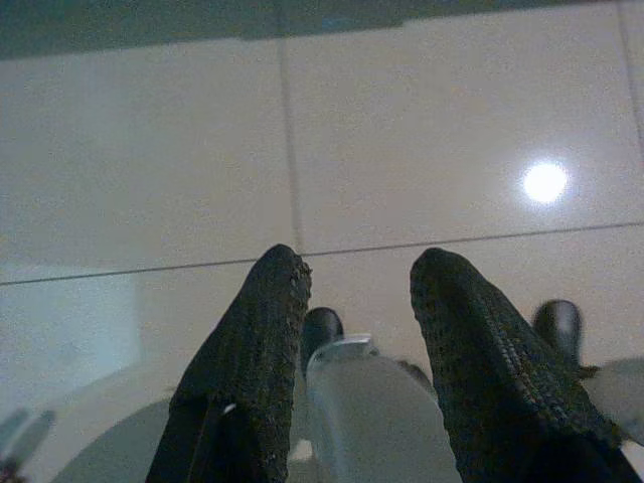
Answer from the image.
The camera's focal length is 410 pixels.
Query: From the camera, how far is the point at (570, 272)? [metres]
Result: 0.656
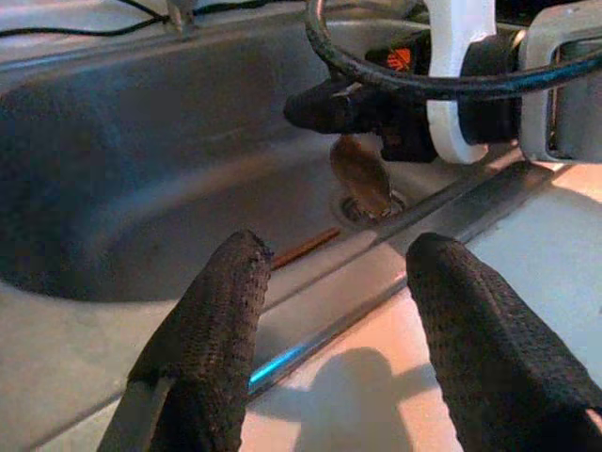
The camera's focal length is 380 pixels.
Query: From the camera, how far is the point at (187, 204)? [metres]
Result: 0.462
